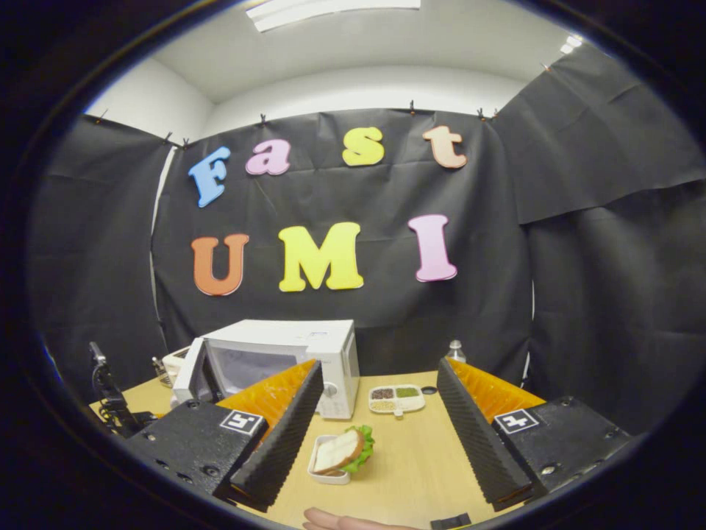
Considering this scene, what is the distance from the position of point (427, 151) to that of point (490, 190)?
34.2 cm

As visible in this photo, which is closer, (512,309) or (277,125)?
(512,309)

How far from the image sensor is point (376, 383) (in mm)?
709

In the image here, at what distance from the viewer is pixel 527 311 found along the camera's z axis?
29.61 inches

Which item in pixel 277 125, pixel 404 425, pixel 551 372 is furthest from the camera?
pixel 277 125

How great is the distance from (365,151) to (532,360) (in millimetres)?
1281

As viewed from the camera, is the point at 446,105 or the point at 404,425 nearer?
the point at 404,425

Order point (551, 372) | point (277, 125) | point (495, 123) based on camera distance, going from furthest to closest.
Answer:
point (277, 125), point (495, 123), point (551, 372)

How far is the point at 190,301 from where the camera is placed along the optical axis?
35.11 inches

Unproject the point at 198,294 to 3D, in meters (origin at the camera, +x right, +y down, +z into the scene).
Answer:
(-0.717, 0.144, 0.906)

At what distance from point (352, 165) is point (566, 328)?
1.14 metres

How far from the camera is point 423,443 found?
1.148 feet

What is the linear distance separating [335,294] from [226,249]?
0.54 m

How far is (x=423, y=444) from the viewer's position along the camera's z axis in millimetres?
343

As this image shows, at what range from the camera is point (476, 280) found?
82.6cm

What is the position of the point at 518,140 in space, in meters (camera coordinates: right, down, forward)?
(0.713, -0.636, 0.704)

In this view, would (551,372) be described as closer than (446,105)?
Yes

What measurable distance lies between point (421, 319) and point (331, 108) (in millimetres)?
1345

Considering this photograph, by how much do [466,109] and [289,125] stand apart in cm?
98.4

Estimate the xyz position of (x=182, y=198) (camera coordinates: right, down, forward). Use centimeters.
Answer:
(-84.6, -37.0, 88.4)

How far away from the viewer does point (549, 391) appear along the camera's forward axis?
1.754 ft

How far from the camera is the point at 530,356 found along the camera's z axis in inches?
27.81

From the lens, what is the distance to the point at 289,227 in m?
0.96
